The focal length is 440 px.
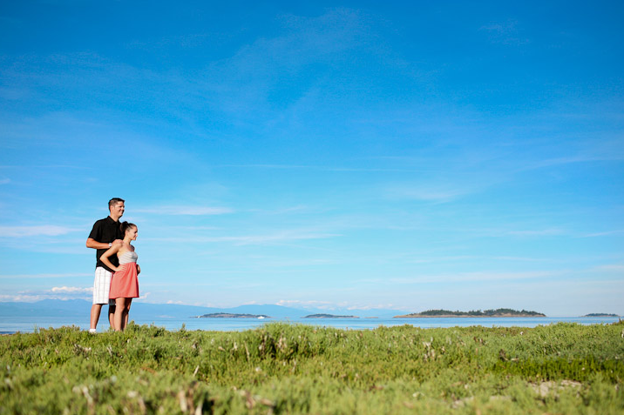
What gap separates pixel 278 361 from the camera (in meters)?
7.38

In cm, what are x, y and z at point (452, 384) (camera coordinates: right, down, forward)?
(199, 251, 622)

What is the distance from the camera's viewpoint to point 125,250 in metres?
11.5

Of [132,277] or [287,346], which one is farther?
[132,277]

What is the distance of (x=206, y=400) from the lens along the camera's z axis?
431 cm

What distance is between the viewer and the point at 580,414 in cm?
449

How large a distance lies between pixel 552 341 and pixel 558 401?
5.50 metres

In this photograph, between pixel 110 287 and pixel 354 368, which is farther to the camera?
pixel 110 287

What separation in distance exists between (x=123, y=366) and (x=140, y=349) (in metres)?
1.11

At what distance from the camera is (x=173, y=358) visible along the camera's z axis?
7718 millimetres

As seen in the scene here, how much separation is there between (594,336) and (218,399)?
10581mm

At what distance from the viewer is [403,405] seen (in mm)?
4642

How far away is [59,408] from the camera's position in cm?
407

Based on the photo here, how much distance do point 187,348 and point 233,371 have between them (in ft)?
6.24

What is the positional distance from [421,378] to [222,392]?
326 cm

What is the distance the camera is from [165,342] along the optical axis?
8849 mm

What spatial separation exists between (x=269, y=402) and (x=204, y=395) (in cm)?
69

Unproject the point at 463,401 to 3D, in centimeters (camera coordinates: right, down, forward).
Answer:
(178, 229, 518)

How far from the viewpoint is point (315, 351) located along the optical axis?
8.14 meters

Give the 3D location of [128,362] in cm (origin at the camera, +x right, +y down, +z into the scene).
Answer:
(-310, 263, 730)

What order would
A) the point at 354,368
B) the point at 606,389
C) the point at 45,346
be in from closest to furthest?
the point at 606,389
the point at 354,368
the point at 45,346

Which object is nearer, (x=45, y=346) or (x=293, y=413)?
(x=293, y=413)

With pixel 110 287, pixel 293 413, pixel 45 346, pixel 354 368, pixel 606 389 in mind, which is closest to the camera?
pixel 293 413
